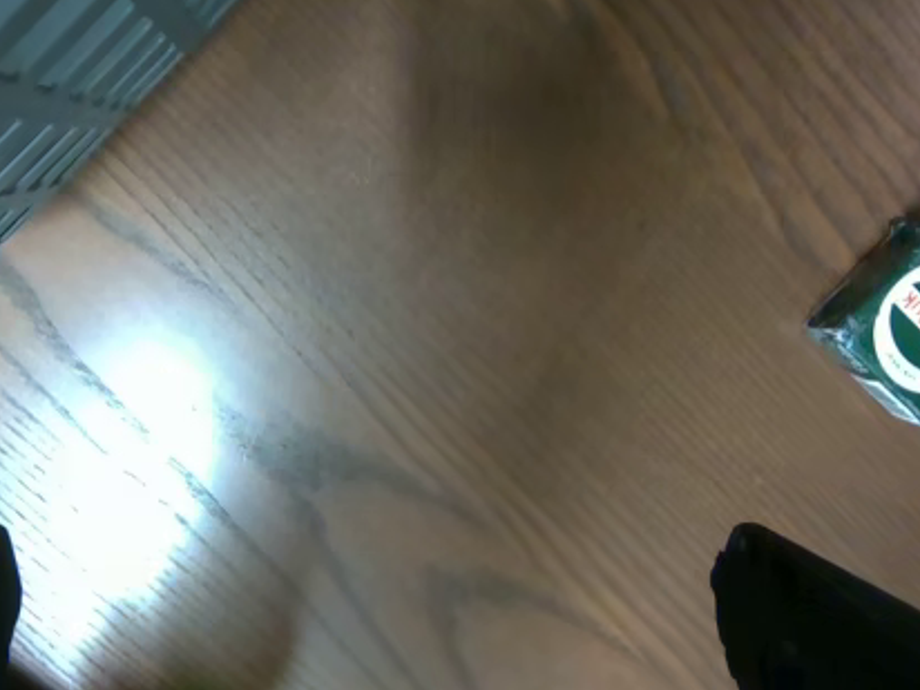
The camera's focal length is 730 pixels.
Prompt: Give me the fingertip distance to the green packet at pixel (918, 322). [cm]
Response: around 31.4 centimetres

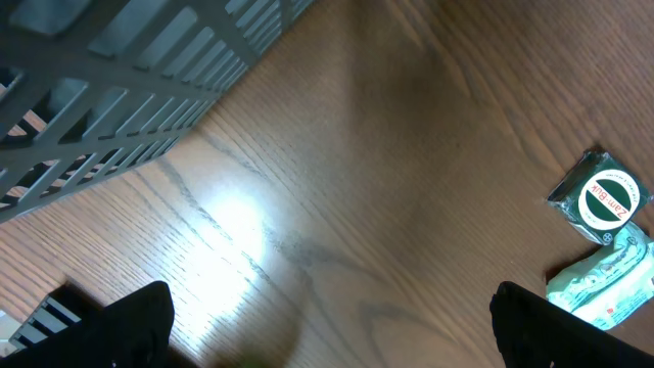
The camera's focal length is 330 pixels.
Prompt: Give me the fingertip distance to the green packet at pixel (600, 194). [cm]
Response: around 31.9 centimetres

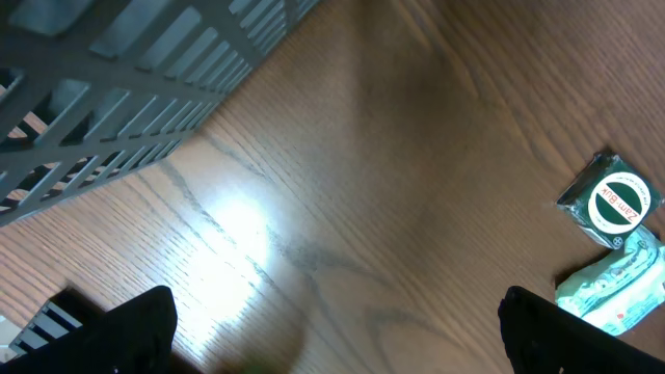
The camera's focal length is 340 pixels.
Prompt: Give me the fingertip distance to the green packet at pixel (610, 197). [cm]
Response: around 31.9 centimetres

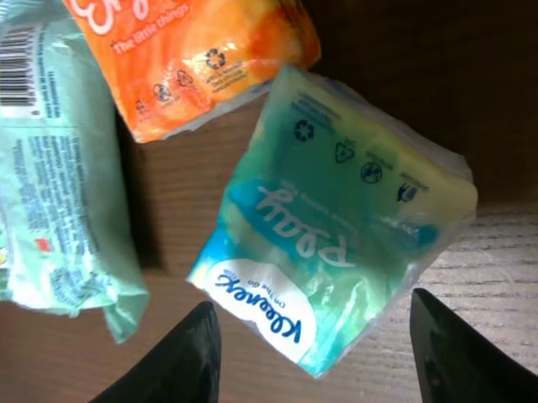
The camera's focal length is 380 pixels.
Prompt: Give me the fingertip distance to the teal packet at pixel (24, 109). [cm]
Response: around 10.4 centimetres

